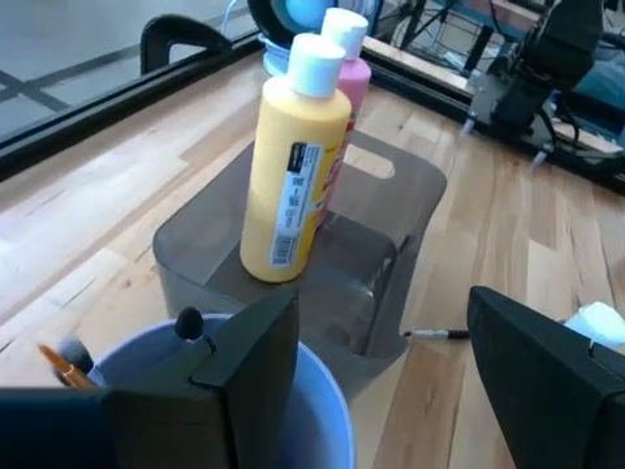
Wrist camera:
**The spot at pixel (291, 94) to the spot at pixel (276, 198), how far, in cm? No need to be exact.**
About 6 cm.

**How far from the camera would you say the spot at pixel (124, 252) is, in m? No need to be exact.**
0.31 m or so.

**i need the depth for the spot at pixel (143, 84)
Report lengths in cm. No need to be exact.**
About 44 cm from the camera.

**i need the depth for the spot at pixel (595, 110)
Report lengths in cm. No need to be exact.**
Roughly 168 cm.

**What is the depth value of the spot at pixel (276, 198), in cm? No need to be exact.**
Somewhere near 26 cm.

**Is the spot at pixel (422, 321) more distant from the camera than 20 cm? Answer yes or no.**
Yes

